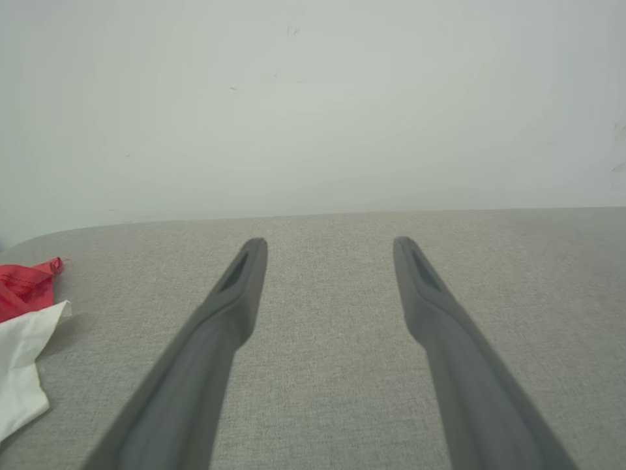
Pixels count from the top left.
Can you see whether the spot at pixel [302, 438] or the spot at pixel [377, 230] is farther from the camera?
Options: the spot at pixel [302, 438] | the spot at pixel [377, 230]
the spot at pixel [377, 230]
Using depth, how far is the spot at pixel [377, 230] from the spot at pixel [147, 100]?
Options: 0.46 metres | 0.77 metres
0.46 metres
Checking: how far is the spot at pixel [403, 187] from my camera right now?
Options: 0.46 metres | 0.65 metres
0.65 metres
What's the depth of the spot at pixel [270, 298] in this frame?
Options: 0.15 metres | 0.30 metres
0.30 metres
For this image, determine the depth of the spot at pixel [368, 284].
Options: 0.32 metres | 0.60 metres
0.32 metres
